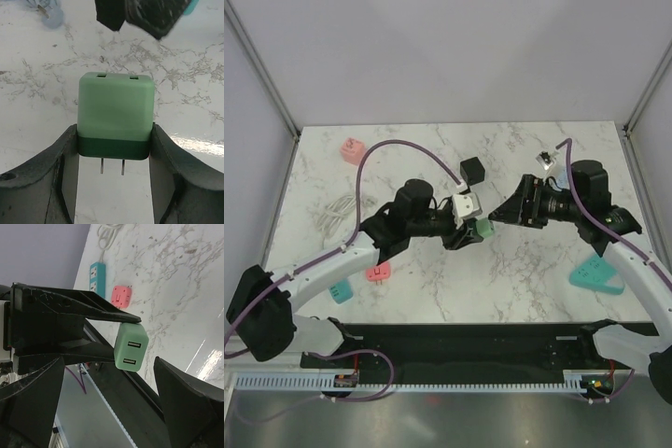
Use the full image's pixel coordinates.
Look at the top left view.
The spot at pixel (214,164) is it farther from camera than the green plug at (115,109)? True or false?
True

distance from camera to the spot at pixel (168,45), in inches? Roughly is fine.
The spot at pixel (168,45) appears at a camera distance of 15 in.

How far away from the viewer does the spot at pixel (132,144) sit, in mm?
Relative to the camera, the spot at pixel (132,144) sits at a depth of 129 mm.

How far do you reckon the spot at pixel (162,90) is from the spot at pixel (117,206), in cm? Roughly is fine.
The distance from the spot at pixel (162,90) to the spot at pixel (117,206) is 17 cm.

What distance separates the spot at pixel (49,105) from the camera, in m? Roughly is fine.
The spot at pixel (49,105) appears at a camera distance of 0.37 m.

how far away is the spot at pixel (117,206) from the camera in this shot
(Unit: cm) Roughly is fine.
In camera coordinates, the spot at pixel (117,206) has a depth of 32 cm.

